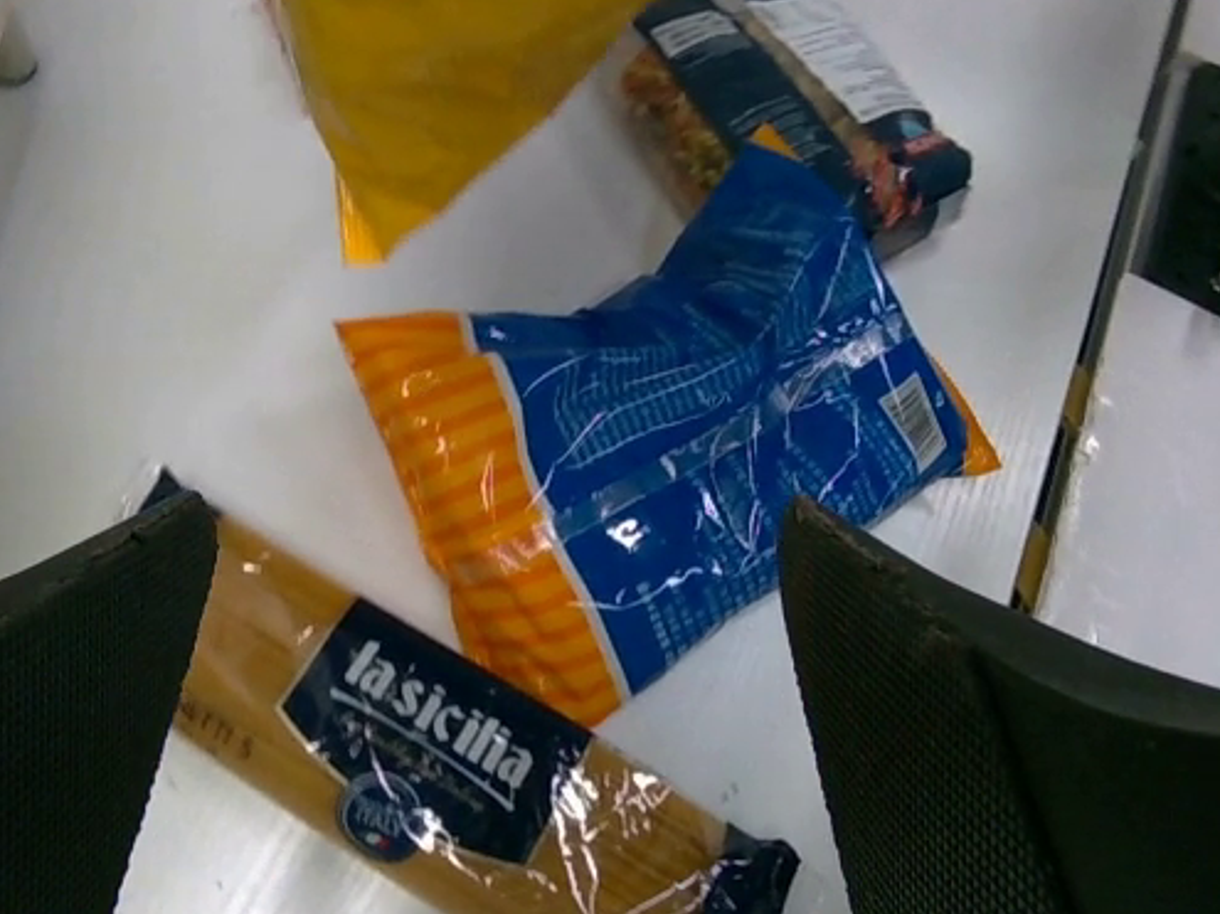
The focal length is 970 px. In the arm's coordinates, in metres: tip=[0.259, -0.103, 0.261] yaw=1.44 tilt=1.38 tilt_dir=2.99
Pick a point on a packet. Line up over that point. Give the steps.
Packet: pixel (602, 464)
Where the gripper would land: (444, 751)
Error right in the picture ≈ 0.056 m
Error up in the picture ≈ 0.104 m
Picture right, in the arm's axes = (cos(yaw), sin(yaw)) = (cos(1.44), sin(1.44)) = (0.130, 0.991)
Picture up, in the arm's axes = (-sin(yaw), cos(yaw)) = (-0.991, 0.130)
Move = error right · picture right + error up · picture up = 0.056 · (0.130, 0.991) + 0.104 · (-0.991, 0.130) = (-0.096, 0.069) m
New position = tip + move = (0.259, -0.103) + (-0.096, 0.069) = (0.163, -0.034) m
Length of the move = √((-0.096)² + 0.069²) = 0.118 m
Lined up to begin with (within 0.02 m)? 0.118 ≥ 0.02, so no
